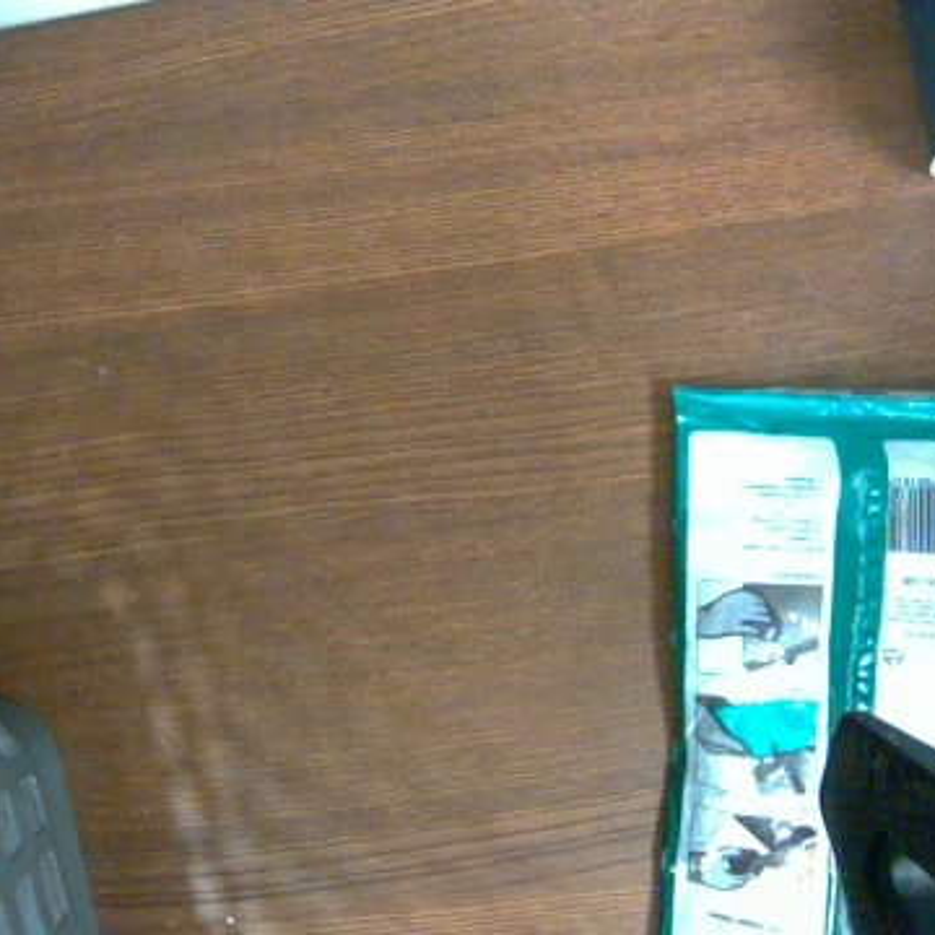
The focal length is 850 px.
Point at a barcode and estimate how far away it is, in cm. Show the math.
Position in the image: (925, 502)
Edge pixels: (931, 481), (931, 551)
Size in the image = 551 - 481 = 70 px
Real size ≈ 2.9 cm
Depth = focal length * real size / size in the image = 850 * 2.9 / 70 = 35.2 cm
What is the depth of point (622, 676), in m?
0.367
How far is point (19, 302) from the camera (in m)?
0.393
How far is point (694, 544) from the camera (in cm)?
35.2
